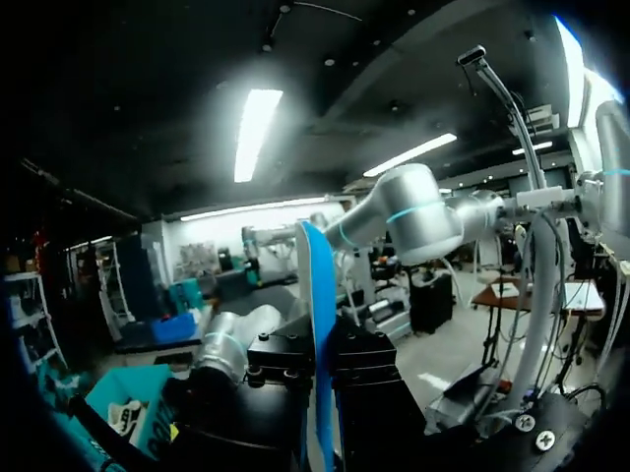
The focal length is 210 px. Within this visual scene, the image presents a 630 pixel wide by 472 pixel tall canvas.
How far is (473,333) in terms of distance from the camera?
1.481 meters

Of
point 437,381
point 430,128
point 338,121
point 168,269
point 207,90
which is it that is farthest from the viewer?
point 168,269

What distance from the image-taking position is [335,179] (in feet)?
17.602

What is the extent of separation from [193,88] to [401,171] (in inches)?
103.00

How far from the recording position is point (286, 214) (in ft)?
17.117

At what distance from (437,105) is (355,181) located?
9.768 ft

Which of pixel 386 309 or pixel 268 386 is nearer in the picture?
pixel 268 386

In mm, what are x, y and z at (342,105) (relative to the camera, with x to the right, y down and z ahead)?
(270, -1707, 2206)

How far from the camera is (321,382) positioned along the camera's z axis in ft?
0.280

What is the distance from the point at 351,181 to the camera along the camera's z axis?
5.265 meters

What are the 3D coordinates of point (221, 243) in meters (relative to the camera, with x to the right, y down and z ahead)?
(-2.403, 0.048, 4.680)

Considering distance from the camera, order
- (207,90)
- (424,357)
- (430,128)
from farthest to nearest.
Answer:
(430,128) → (207,90) → (424,357)

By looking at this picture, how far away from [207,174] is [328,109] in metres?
2.848

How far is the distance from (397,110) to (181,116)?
3.236 m

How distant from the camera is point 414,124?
3.161 metres

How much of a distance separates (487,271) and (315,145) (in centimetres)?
400.4

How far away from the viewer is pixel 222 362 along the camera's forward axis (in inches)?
11.13

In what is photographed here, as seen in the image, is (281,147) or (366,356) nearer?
(366,356)

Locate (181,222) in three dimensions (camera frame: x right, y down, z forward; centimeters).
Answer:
(-349.5, -47.1, 438.2)

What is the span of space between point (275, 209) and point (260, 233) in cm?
391.4

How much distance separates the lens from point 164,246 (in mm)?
4155

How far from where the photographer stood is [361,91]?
1.942 m
